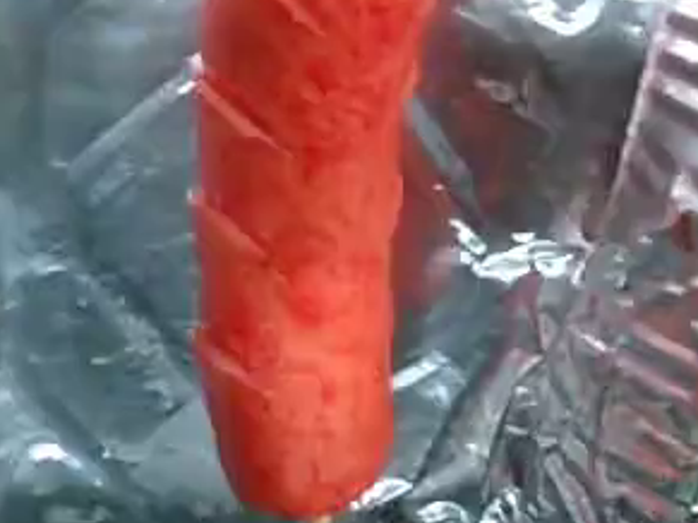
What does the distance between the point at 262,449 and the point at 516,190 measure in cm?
6.7

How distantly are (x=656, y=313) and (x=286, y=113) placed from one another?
3.27 inches

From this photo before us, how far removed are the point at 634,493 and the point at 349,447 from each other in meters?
0.068

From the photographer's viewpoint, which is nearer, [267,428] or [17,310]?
[267,428]

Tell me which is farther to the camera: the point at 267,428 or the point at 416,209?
the point at 416,209

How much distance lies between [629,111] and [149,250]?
88mm

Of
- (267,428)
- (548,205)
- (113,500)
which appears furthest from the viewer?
(113,500)

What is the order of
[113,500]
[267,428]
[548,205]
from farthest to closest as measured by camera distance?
[113,500] → [548,205] → [267,428]

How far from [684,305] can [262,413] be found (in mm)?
81

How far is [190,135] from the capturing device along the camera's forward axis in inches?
6.44

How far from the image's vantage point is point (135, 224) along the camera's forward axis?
17.0cm

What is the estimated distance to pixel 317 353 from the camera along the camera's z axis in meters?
0.125

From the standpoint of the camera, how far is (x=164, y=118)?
16.3 centimetres

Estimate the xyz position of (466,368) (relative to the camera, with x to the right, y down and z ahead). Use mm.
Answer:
(22, 20, 173)

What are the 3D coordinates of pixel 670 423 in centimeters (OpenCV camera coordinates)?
(5.8, 2.9, 16.5)

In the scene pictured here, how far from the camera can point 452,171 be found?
16.3 centimetres

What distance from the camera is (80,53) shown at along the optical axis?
0.530 ft

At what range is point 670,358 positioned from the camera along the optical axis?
163mm

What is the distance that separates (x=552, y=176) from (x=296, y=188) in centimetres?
6.1

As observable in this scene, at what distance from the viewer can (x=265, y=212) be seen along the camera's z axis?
4.71 inches

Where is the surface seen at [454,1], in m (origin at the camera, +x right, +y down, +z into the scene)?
(0.017, -0.042, 0.152)

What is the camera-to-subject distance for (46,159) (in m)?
0.168
